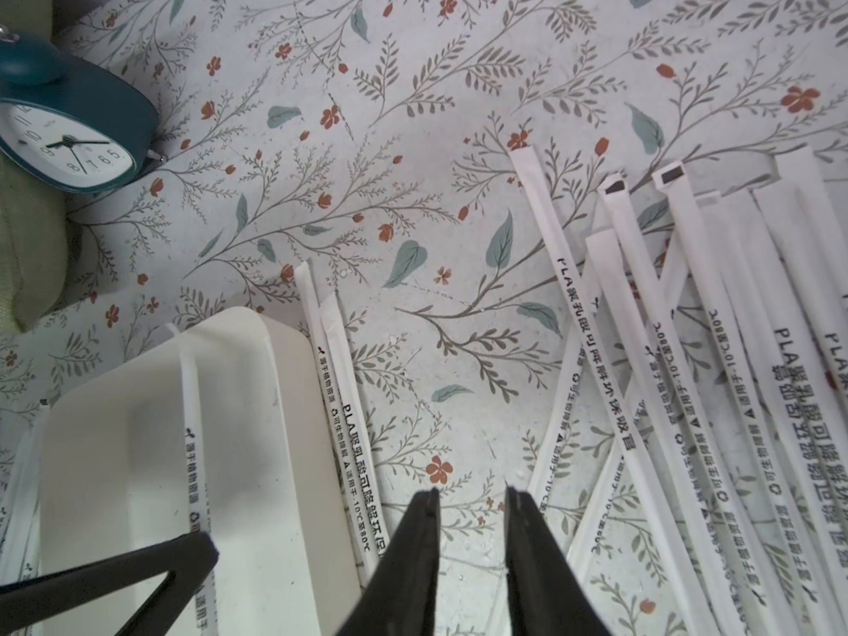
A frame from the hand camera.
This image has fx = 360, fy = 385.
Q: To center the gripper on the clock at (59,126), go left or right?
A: Left.
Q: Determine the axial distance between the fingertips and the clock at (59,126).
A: 22.3 cm.
